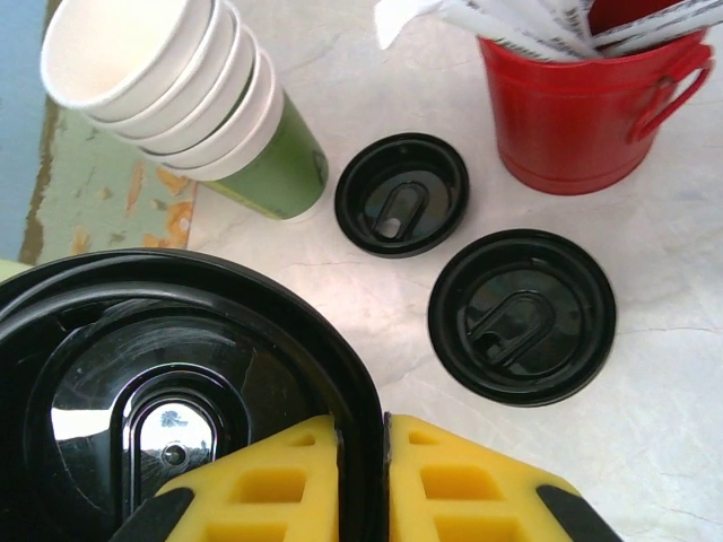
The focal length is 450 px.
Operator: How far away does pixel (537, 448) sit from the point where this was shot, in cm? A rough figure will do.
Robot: Looks like 24cm.
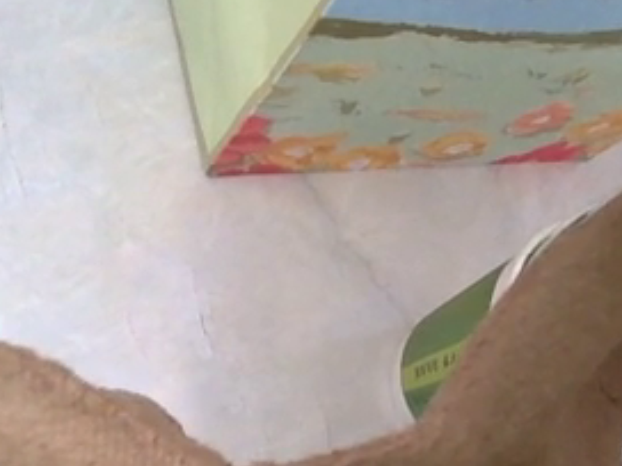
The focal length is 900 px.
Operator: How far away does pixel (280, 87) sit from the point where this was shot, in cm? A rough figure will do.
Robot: Looks like 32cm.
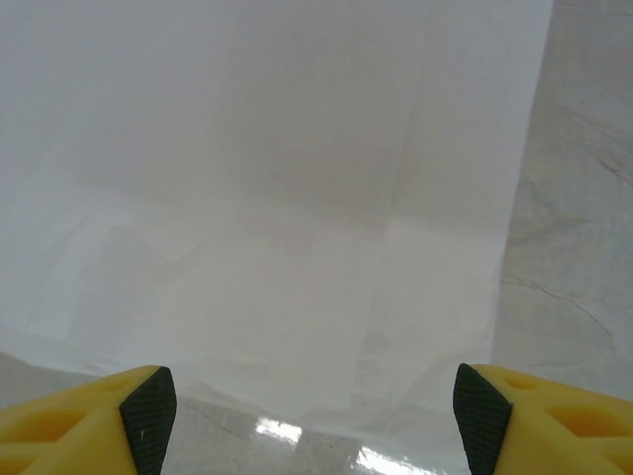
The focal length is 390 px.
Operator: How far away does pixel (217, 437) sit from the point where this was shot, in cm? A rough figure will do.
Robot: Looks like 22cm.
